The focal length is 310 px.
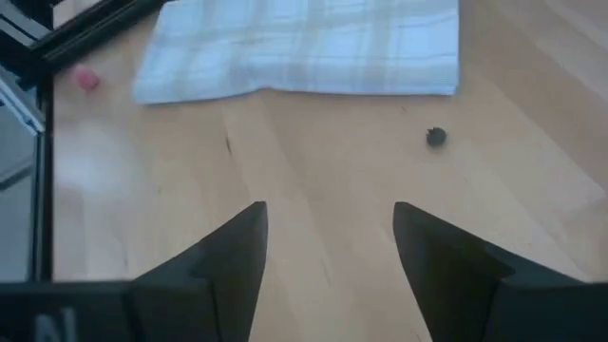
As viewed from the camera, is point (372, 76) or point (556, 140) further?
point (372, 76)

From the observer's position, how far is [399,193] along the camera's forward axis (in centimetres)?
24.8

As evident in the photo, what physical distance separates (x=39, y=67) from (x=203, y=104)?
31.9 centimetres

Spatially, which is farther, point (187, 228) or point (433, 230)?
point (187, 228)

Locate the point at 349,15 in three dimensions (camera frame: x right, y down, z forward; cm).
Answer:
(4.5, -16.3, 32.0)

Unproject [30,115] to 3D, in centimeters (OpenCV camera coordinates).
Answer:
(-37.2, -7.5, 40.9)

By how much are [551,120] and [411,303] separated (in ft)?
0.581

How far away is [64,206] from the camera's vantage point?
0.352 m

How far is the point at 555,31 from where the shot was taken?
261 millimetres

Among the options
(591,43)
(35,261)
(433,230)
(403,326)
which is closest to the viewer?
(433,230)

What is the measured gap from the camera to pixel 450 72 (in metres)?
0.256

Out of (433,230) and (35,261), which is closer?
(433,230)

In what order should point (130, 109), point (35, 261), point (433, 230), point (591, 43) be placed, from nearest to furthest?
point (433, 230) → point (591, 43) → point (35, 261) → point (130, 109)

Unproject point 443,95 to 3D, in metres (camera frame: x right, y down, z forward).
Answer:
(0.121, -0.067, 0.270)

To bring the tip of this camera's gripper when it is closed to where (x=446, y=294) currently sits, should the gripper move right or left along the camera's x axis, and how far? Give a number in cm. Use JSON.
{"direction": "right", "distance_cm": 2.3}

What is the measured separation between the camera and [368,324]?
0.714ft

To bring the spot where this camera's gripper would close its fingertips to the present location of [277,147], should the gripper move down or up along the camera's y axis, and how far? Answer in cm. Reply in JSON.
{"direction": "up", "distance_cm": 4.1}

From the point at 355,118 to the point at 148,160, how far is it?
235 millimetres

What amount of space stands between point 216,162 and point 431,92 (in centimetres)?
21.7

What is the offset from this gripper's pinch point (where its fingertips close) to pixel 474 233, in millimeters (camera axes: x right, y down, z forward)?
(111, 27, 111)

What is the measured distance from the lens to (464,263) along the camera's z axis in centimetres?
6.7

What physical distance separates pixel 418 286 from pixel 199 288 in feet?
0.201

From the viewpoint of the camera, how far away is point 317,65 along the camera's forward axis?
29.5 cm

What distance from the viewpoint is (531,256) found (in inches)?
8.05

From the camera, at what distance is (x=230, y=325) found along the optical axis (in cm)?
7.1

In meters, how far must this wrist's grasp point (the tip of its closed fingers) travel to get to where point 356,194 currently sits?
0.153

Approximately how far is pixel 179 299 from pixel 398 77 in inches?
10.50
